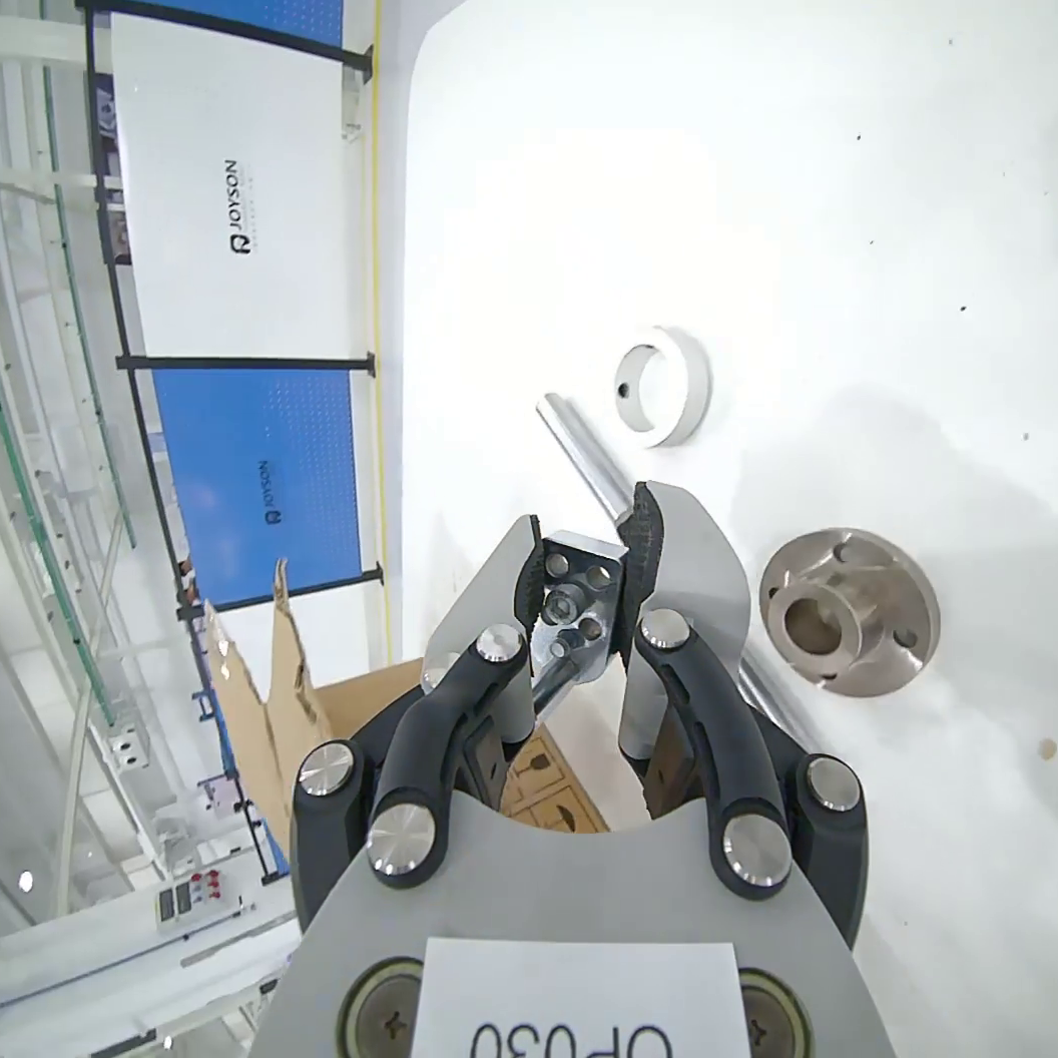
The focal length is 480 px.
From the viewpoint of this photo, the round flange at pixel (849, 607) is 5.4 inches away.
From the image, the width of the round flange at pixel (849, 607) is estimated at 2.2 inches.
